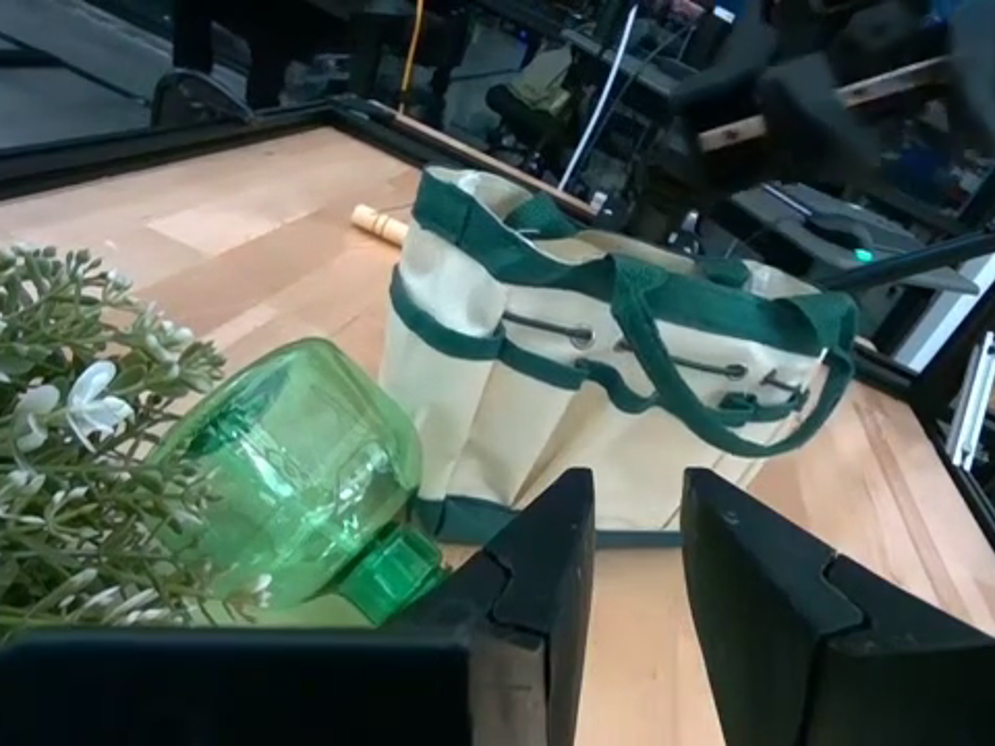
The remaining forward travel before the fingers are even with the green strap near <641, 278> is 0.140 metres.
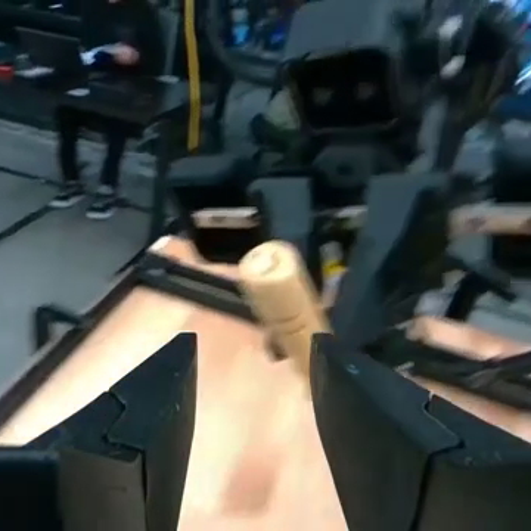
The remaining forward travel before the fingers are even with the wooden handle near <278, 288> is 0.031 metres.
